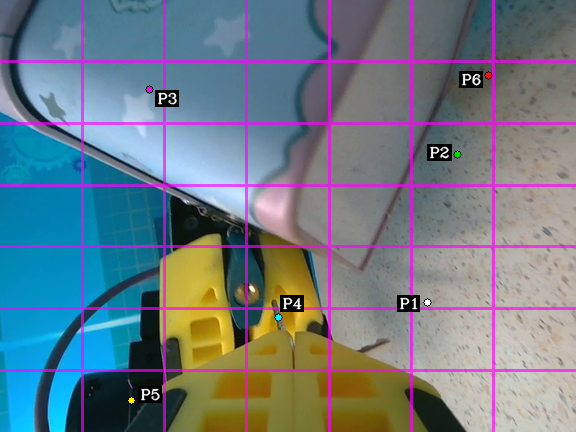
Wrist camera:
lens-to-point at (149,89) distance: 0.05 metres
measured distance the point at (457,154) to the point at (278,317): 0.15 metres
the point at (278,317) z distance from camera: 0.12 metres
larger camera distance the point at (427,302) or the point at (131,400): the point at (427,302)
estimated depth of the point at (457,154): 0.21 metres
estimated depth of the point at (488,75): 0.17 metres
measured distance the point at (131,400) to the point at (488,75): 0.23 metres
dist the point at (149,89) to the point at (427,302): 0.27 metres
